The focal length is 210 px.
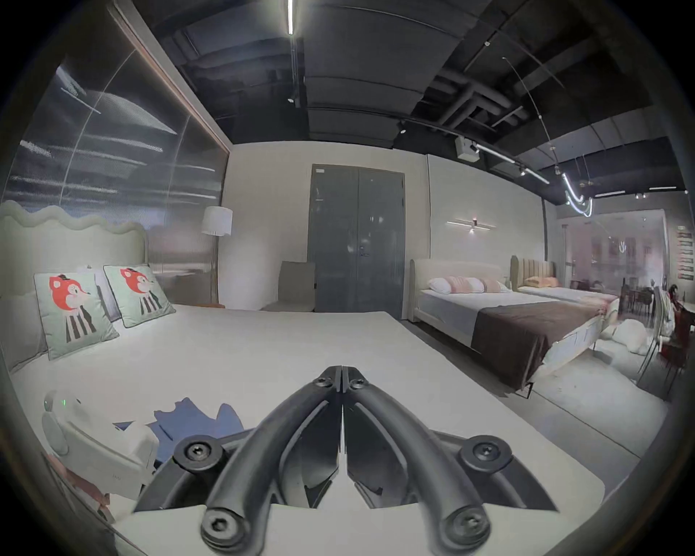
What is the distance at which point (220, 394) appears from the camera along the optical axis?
401 mm

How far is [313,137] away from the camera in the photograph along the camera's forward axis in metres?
2.636

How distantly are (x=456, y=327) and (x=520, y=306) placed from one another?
709mm

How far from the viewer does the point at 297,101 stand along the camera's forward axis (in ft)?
5.495

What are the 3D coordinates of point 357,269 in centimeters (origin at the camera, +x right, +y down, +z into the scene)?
(15.3, -14.0, 297.3)

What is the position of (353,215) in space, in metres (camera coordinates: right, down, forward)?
(0.090, -0.920, 2.902)

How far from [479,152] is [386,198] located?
100.36 inches

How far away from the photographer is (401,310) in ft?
10.258

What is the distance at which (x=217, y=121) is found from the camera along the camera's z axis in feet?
8.067

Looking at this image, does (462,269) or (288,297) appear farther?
(462,269)

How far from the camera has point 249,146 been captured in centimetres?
259.2

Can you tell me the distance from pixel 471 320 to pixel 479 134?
393.7 centimetres

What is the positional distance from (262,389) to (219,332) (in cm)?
53.5

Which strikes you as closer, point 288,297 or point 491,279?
point 288,297

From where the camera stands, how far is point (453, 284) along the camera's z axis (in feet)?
8.362

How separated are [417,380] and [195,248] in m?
2.659

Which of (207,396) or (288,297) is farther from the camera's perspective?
(288,297)

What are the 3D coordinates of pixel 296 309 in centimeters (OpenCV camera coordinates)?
(-44.5, 26.5, 176.1)

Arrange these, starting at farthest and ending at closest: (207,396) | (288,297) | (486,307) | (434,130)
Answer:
(434,130) → (288,297) → (486,307) → (207,396)

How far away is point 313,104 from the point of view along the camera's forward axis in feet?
6.225

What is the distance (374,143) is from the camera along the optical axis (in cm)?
276.7

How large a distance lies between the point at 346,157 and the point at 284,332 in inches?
112.44

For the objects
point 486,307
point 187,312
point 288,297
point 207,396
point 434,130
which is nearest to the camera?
point 207,396
